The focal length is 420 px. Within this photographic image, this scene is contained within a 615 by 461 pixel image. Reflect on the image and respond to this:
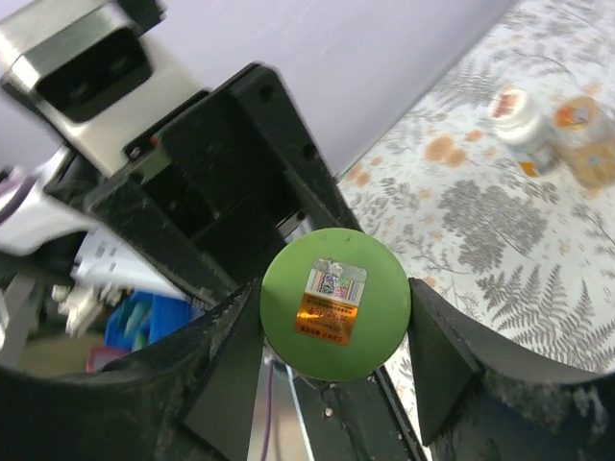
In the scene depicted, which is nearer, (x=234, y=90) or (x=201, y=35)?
(x=234, y=90)

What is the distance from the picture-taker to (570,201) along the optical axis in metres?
0.422

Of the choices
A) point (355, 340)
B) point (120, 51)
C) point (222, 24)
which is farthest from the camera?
point (222, 24)

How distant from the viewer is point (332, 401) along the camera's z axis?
52.3cm

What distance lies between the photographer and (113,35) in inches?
5.82

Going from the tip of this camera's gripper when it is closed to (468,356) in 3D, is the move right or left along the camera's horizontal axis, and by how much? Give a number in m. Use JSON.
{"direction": "right", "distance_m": 0.021}

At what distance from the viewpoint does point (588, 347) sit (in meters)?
0.350

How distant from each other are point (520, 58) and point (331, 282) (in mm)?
585

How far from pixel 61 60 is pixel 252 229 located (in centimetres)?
11.1

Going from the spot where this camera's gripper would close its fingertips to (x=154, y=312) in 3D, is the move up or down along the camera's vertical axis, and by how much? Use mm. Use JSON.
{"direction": "down", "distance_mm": 141}

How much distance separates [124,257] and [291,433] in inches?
12.14

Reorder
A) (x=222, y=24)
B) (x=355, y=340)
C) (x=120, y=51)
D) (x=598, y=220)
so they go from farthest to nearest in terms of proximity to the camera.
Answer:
(x=222, y=24) > (x=598, y=220) > (x=120, y=51) > (x=355, y=340)

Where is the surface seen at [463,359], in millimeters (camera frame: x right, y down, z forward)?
(29, 24, 74)

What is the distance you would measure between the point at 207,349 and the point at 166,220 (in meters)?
0.113

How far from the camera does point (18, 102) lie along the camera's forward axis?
236 millimetres

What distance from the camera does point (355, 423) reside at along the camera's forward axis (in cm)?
48.7

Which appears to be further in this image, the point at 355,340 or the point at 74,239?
the point at 74,239

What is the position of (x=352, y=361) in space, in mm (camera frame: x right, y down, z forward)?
(14, 40, 126)

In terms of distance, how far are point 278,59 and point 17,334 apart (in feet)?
1.852

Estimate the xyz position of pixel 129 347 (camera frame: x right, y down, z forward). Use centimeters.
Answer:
(-38.2, 25.2, 91.9)

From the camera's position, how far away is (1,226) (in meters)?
0.421

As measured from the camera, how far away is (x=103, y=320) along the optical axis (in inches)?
55.29

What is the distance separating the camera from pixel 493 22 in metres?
0.643

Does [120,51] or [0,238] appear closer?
[120,51]

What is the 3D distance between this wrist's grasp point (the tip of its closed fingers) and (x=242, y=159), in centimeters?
9.0

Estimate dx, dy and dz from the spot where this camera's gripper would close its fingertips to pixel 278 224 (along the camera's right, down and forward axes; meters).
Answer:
(-0.026, -0.023, 0.085)

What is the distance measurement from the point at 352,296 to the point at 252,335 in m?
0.047
